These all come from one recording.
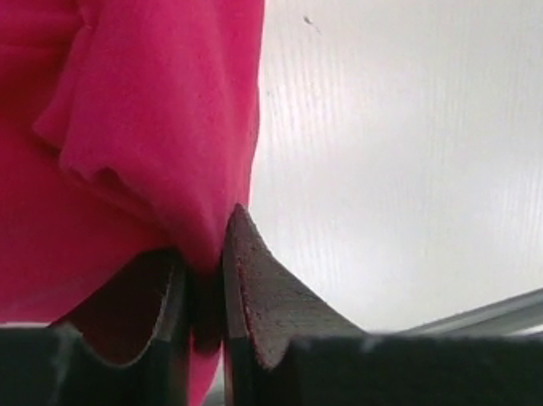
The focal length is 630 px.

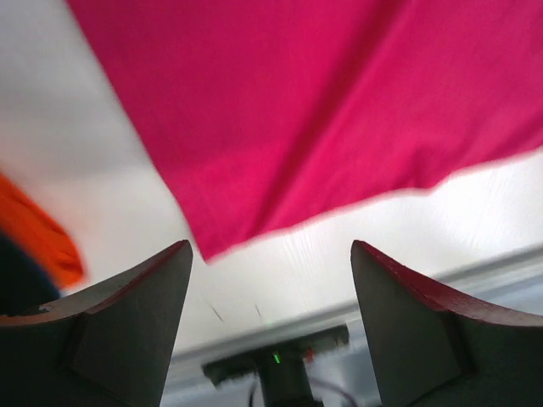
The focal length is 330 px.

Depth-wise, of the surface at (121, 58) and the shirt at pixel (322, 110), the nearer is the surface at (121, 58).
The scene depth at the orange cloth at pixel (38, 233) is 19.2 cm.
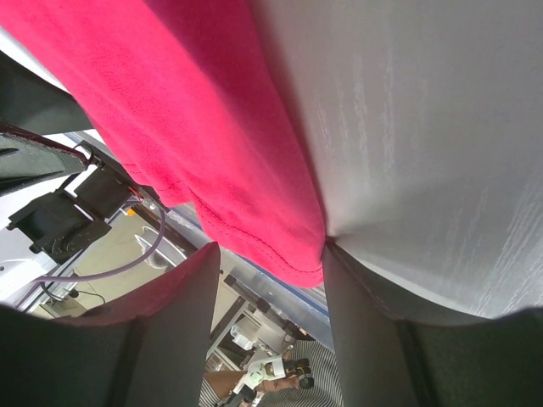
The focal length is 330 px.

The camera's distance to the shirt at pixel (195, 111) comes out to 10.3 cm.
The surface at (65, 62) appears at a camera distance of 11.4 cm.
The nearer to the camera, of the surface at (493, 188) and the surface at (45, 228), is the surface at (493, 188).
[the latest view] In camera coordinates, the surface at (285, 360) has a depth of 85.4 cm.
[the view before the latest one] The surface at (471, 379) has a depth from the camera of 6.1 cm.
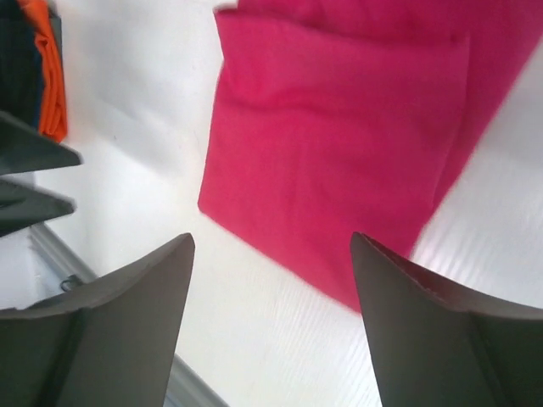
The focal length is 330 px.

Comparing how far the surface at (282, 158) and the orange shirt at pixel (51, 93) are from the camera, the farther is the orange shirt at pixel (51, 93).
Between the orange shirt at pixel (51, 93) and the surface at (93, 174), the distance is 12.8 cm.
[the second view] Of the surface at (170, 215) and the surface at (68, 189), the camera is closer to the surface at (68, 189).
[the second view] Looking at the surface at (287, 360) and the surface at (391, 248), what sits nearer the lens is the surface at (391, 248).
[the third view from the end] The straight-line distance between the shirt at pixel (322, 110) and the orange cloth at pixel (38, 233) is 18.2 cm.
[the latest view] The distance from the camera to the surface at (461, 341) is 6.2 cm.
